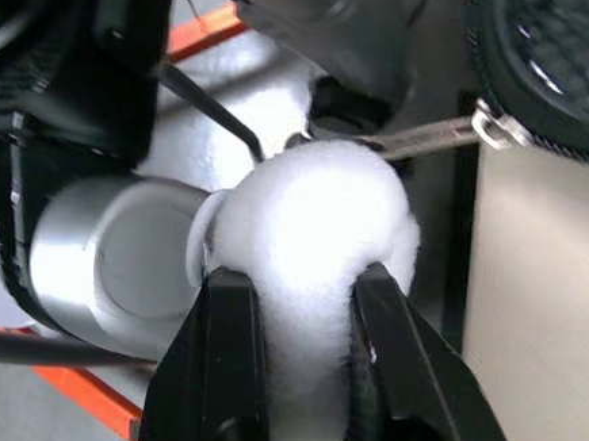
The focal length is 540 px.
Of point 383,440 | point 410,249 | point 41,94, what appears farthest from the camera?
point 41,94

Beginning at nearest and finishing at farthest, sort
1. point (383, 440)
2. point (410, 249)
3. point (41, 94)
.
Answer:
1. point (383, 440)
2. point (410, 249)
3. point (41, 94)

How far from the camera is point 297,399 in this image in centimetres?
8.3

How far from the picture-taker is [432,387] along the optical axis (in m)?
0.07

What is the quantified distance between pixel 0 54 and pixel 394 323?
0.15 m

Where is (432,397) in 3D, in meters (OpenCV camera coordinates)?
(0.017, 0.022, 0.067)

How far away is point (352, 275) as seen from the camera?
83 millimetres

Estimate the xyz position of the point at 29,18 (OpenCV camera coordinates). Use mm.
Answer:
(-82, -63, 157)

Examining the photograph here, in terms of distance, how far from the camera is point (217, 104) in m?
0.83

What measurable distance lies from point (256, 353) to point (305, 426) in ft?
0.08

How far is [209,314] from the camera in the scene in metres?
0.07

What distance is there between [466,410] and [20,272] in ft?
0.68

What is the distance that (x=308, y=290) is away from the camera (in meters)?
0.08

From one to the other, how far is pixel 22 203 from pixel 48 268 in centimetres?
2.9

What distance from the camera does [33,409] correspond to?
864mm

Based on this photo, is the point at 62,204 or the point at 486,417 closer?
the point at 486,417

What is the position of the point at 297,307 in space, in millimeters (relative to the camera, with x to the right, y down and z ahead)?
(0, 13, 80)

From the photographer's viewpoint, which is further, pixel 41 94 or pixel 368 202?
pixel 41 94

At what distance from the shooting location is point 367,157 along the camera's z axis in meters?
0.10

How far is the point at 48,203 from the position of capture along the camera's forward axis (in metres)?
0.22

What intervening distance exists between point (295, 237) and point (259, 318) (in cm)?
1.4

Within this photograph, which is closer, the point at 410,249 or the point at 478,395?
the point at 478,395

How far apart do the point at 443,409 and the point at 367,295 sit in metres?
0.02
